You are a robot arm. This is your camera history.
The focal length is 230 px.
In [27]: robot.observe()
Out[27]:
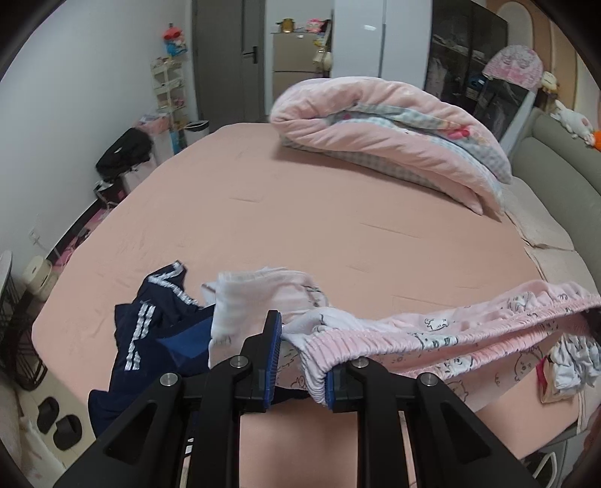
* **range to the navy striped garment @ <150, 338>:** 25.9 centimetres
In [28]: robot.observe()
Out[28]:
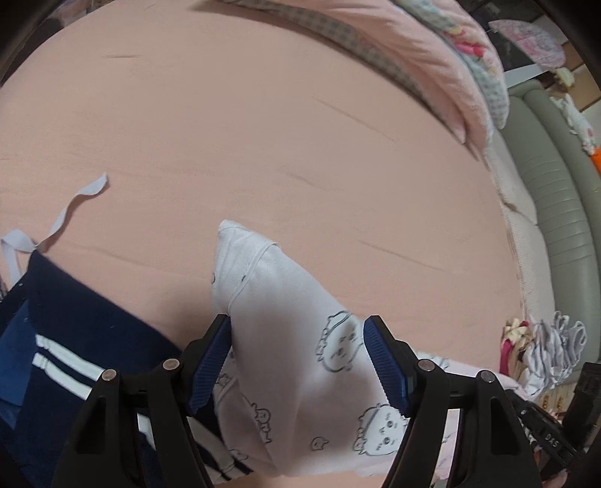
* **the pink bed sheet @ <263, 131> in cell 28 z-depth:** 20.6 centimetres
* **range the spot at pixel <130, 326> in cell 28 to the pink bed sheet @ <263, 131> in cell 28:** 20.4 centimetres
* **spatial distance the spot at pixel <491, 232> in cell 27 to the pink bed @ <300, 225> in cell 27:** 61.6 centimetres
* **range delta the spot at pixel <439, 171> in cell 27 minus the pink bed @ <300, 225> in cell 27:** 8.3 centimetres
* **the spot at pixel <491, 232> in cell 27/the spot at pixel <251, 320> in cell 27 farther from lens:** the spot at pixel <491, 232> in cell 27
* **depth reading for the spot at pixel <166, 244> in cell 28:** 14.6 centimetres
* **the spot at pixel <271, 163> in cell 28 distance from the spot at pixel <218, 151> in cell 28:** 5.1 centimetres
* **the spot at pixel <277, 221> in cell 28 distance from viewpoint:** 18.6 centimetres
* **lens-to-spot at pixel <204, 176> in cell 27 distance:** 64.2 centimetres
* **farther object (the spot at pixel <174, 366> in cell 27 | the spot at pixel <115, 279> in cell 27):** the spot at pixel <115, 279> in cell 27
